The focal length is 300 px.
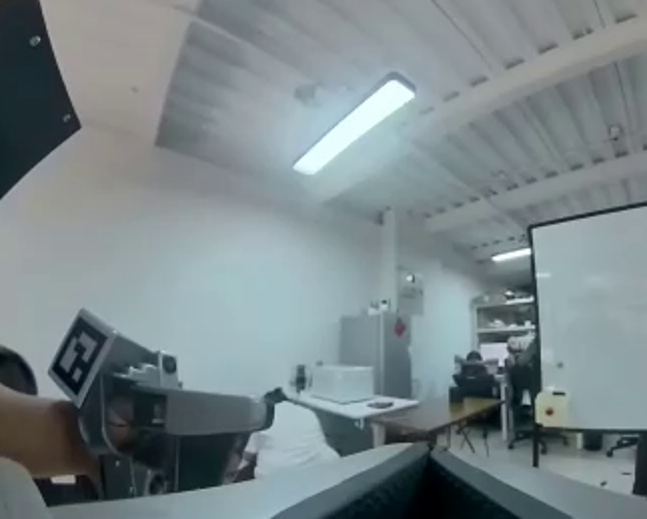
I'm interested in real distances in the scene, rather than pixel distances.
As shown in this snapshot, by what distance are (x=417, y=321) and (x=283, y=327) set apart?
1802 mm

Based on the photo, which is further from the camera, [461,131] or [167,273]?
[167,273]

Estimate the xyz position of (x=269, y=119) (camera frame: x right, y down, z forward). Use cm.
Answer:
(-51.7, -122.1, 268.2)

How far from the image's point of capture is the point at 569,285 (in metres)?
0.96

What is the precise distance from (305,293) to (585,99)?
315.6 centimetres

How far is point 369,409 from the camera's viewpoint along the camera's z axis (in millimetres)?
2013

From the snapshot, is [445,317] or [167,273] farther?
[445,317]

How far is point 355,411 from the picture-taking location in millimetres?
1997

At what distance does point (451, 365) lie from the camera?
4.05 meters

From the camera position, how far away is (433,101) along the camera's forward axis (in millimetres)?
2153

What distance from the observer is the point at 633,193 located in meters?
2.40

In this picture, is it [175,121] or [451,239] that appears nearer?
[175,121]

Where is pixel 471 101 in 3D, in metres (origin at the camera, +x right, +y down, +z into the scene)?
(0.980, -1.169, 1.866)

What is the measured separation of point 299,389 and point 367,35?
2990mm

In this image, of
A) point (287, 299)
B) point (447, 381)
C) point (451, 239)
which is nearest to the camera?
point (287, 299)

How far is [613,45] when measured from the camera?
3.336ft

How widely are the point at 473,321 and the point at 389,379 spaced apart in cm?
257.0

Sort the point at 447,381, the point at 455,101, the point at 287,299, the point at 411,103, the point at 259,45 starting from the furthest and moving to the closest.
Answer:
the point at 447,381
the point at 287,299
the point at 411,103
the point at 455,101
the point at 259,45

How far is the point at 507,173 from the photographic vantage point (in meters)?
2.80

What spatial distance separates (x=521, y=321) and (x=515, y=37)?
13.558ft

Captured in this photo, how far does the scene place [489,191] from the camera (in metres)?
3.23

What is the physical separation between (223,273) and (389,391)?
191.6 cm

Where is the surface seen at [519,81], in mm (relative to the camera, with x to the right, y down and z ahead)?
(1180, -1219, 1549)
